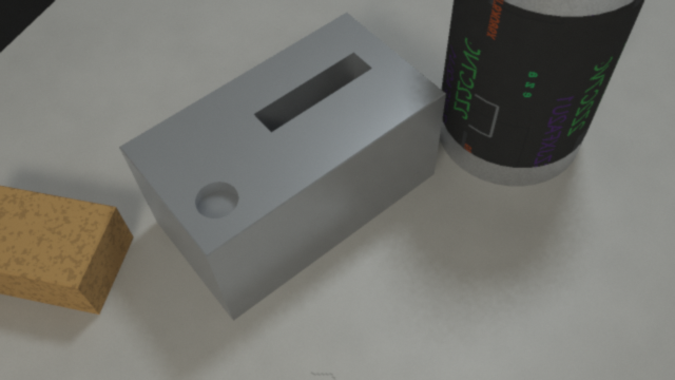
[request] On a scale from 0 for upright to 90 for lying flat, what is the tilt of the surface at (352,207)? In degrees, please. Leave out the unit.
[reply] 0
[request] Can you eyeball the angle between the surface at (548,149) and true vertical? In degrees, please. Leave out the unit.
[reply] 0
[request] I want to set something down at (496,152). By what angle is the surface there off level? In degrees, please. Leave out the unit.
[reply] 90
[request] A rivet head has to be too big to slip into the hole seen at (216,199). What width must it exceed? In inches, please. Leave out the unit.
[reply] 0.6
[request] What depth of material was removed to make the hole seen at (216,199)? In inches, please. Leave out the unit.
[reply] 0.2
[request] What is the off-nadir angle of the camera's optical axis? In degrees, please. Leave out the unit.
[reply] 33
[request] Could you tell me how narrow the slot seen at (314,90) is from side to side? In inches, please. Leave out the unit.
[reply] 0.5
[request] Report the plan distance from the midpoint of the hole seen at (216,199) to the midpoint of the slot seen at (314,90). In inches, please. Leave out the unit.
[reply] 2.4
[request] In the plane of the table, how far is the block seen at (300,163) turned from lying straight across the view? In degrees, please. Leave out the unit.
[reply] 39
